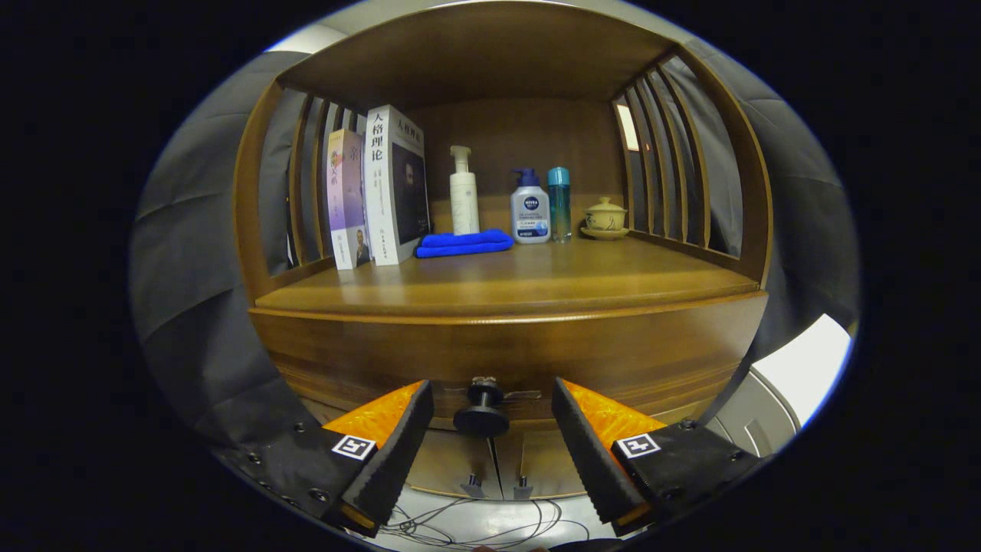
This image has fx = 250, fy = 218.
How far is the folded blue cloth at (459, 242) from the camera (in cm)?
35.4
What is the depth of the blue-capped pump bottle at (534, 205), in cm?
38.5
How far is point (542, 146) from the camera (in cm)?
42.3
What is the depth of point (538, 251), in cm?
32.3
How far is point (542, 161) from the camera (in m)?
0.437
